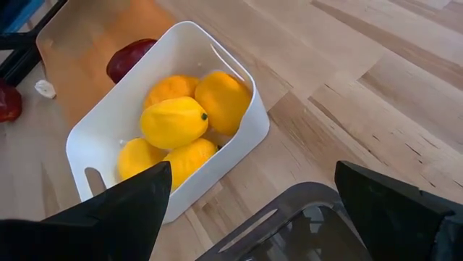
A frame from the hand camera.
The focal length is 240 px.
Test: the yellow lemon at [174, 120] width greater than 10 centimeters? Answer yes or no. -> no
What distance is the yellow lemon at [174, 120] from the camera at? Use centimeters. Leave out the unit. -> 20.9
